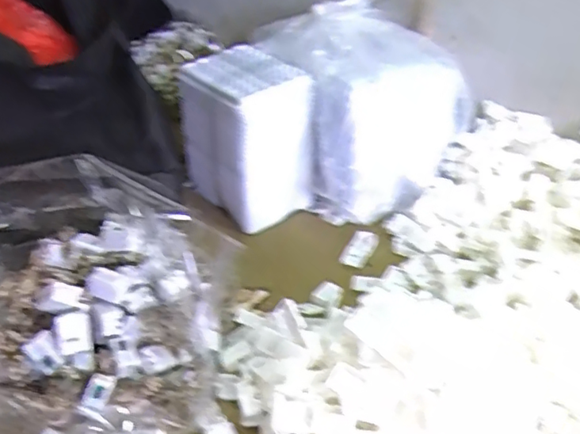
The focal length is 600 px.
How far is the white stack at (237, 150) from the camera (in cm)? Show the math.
Edge pixels: (245, 45), (245, 233)
Actual span ≈ 21.0 cm
Apparent span = 233 − 45 = 188 px
Distance = focal length × actual span / apparent span = 600 × 21.0 / 188 = 67.0 cm
